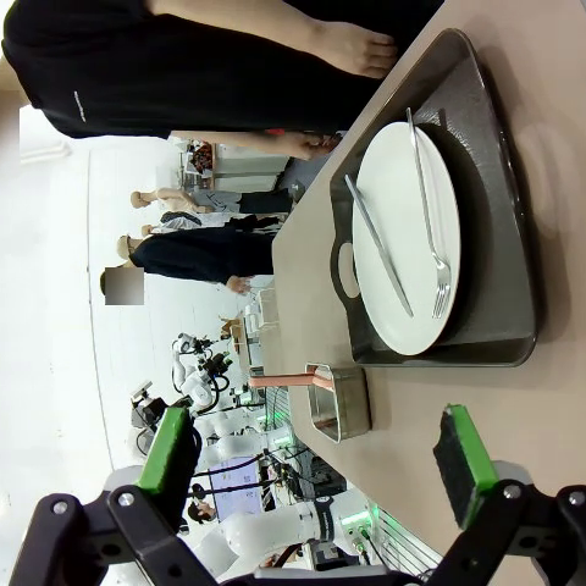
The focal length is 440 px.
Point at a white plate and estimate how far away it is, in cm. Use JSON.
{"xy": [387, 182], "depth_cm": 51.2}
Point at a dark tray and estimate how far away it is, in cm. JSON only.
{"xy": [490, 330], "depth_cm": 37.5}
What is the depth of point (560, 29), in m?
0.244
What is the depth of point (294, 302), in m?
1.120
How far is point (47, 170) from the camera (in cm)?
391.2
